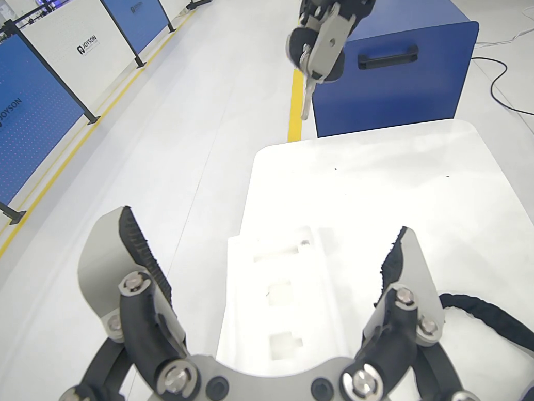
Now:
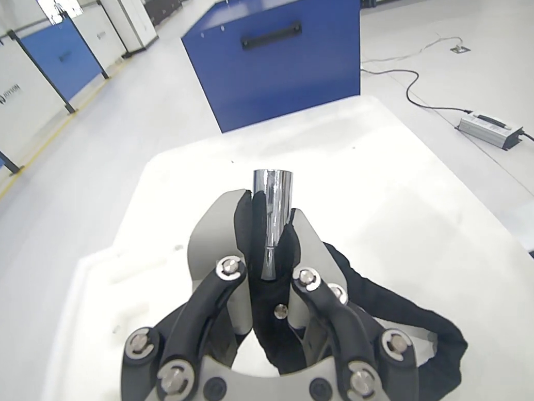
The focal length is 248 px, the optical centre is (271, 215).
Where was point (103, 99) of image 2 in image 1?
[171, 55]
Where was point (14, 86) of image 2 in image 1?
[92, 37]
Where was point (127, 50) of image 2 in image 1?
[192, 0]
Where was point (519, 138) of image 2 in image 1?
out of view
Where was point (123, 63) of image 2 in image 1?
[188, 14]
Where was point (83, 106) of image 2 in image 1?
[151, 59]
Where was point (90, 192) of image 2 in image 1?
[165, 151]
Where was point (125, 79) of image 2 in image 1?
[191, 33]
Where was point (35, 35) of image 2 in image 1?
out of view
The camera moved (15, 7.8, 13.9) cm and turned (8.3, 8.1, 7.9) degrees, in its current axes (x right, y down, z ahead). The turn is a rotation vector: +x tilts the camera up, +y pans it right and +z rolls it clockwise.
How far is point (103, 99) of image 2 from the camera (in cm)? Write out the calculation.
Match in image 1: (171, 55)
Lens distortion: too large to triangulate
Depth ≈ 351.7 cm
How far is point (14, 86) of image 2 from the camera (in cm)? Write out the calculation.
Match in image 1: (92, 37)
Lens distortion: too large to triangulate
Depth ≈ 274.0 cm
